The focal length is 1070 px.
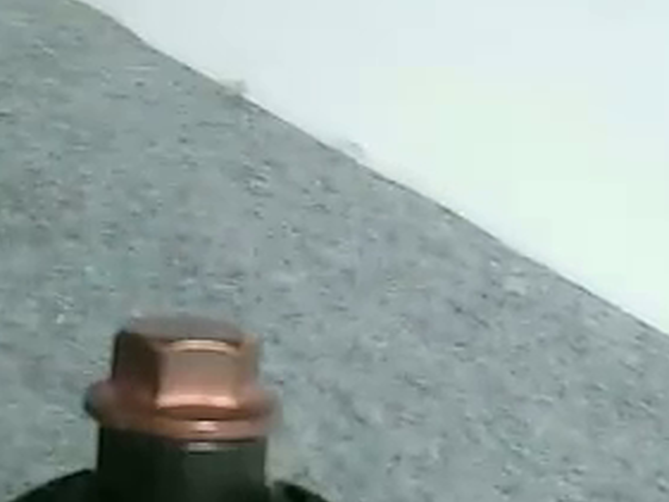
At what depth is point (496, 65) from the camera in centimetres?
46.2

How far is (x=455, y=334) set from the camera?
405 mm

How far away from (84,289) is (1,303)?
3.0 centimetres

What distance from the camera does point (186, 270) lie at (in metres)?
0.376

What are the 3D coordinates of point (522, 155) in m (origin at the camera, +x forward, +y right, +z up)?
(0.471, 0.080, 0.040)

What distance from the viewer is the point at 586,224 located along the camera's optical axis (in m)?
0.469

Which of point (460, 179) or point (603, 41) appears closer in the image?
point (603, 41)

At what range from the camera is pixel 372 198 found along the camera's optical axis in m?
0.471

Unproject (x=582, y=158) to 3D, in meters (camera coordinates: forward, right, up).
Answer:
(0.460, 0.102, 0.038)

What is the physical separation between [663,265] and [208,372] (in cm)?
38.4

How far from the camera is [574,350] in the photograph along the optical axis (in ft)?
1.399

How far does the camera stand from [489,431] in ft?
1.188

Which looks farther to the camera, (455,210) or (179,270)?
(455,210)

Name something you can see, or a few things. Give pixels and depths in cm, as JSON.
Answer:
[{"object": "sleeved bolt", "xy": [179, 415], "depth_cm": 10.5}]

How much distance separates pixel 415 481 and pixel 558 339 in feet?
0.411

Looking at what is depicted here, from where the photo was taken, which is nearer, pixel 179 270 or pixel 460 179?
pixel 179 270

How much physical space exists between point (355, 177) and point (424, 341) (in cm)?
11.4

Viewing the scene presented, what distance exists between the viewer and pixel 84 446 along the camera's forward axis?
11.31 inches
